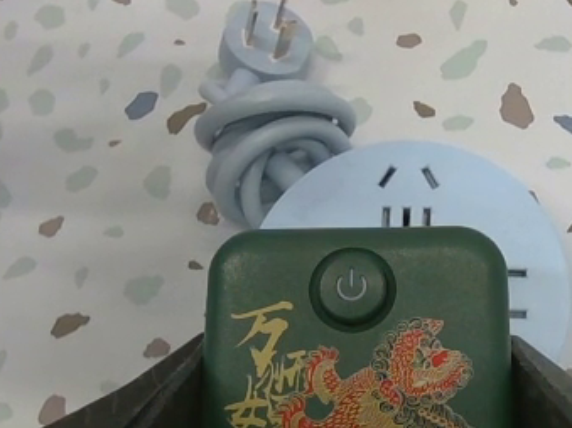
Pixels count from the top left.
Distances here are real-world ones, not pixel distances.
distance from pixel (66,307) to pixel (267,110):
4.5 in
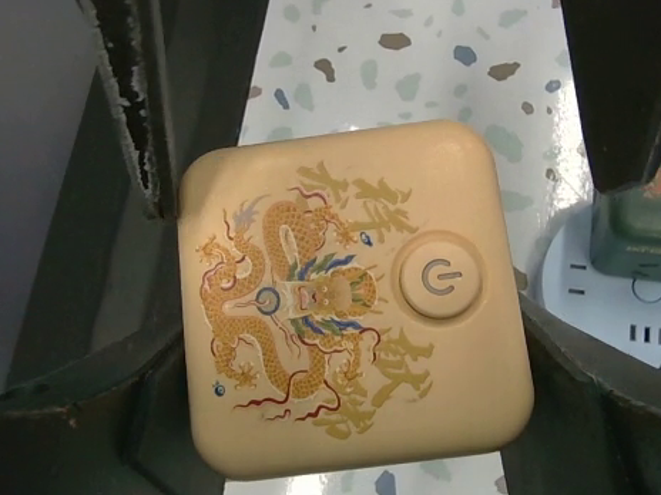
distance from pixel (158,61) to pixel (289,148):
1.0 in
